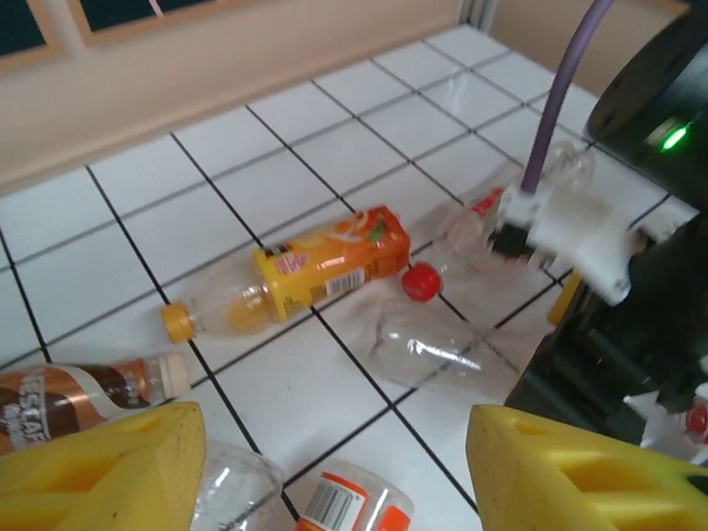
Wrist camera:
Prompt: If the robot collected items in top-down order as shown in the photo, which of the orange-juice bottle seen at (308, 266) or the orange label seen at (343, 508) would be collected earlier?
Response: The orange-juice bottle.

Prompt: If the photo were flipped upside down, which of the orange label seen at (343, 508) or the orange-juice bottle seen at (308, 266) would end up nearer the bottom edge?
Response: The orange-juice bottle.

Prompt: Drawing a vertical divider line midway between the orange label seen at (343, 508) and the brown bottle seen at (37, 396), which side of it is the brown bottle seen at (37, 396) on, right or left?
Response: Left.

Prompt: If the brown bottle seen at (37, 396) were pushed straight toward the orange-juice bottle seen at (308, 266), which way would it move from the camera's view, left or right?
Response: Right.

